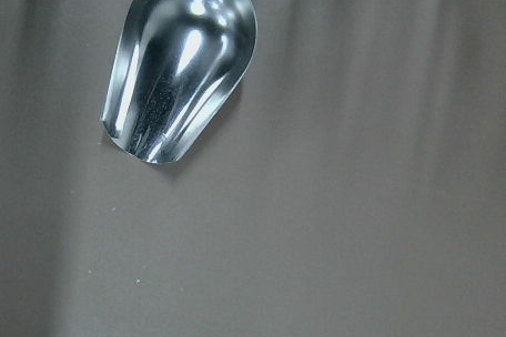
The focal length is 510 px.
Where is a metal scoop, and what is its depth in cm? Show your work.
Pixel: (189, 37)
Endpoints: (119, 46), (238, 81)
Apparent size = √((238 - 119)² + (81 - 46)²) = 124 px
Actual size ≈ 9.4 cm
Distance = focal length · actual size / apparent size = 510 · 9.4 / 124 = 38.7 cm
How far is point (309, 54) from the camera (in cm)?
41.6
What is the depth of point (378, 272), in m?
0.436
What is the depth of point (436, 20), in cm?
41.9
